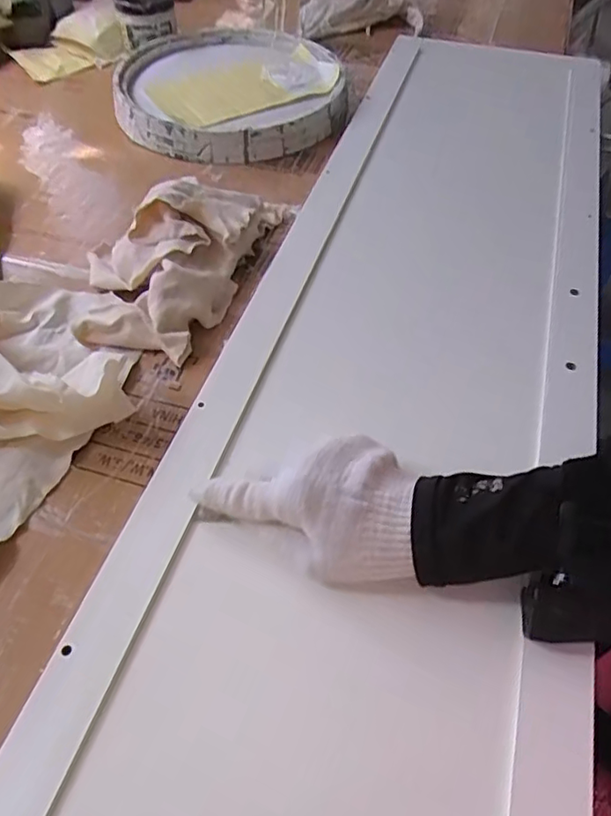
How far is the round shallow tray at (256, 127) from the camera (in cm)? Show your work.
Edge pixels: (112, 95), (348, 95)
Physical size ≈ 30.8 cm
Apparent size = 348 − 112 = 236 px
Focal length ≈ 590 px
Distance = focal length × physical size ÷ apparent size = 590 × 30.8 ÷ 236 = 77.0 cm
